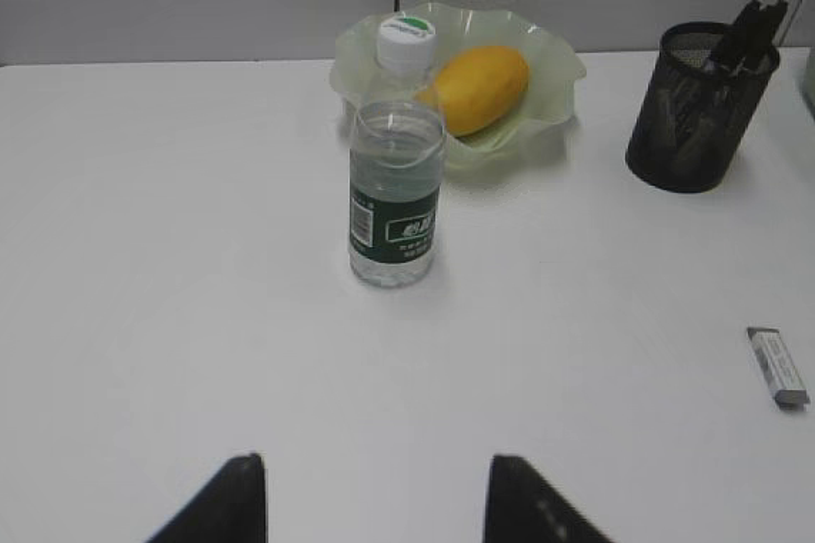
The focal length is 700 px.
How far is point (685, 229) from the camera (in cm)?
52.7
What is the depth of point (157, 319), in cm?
46.1
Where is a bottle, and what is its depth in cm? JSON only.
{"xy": [397, 187], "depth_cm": 42.1}
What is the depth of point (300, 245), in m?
0.511
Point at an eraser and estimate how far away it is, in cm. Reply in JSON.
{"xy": [775, 366], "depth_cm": 43.1}
